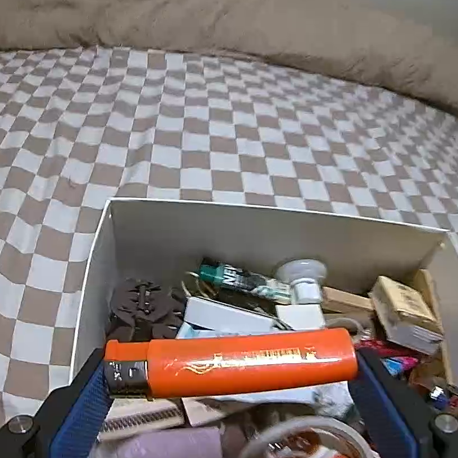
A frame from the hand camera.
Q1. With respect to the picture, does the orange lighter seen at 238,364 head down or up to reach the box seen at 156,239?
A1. up

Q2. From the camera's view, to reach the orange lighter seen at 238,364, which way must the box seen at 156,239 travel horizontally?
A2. right

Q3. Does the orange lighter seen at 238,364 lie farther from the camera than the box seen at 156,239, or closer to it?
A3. closer

